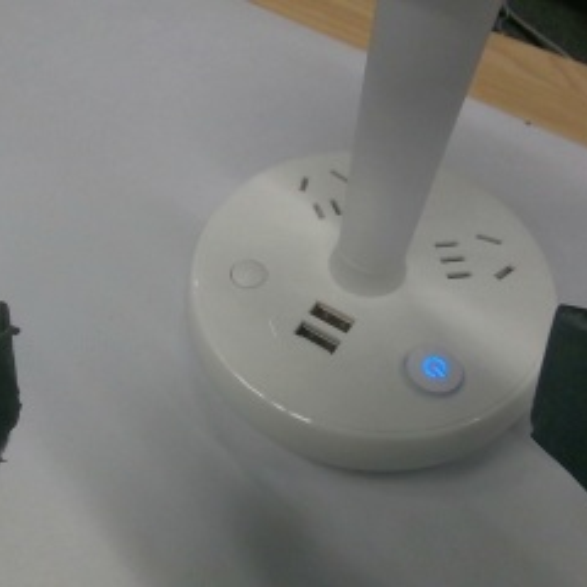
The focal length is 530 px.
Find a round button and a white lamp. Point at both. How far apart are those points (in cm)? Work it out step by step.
Round button: at (434, 368), depth ≈ 14.9 cm
White lamp: at (372, 289), depth ≈ 16.2 cm
Offset in the image plane ≈ 2.6 cm
Depth offset = 16.2 − 14.9 = 1.3 cm
Distance = √(offset in the image plane² + depth offset²) = √(2.6² + 1.3²) = 2.9 cm
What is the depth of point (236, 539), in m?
0.155
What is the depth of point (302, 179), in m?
0.195
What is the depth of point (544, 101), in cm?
29.4
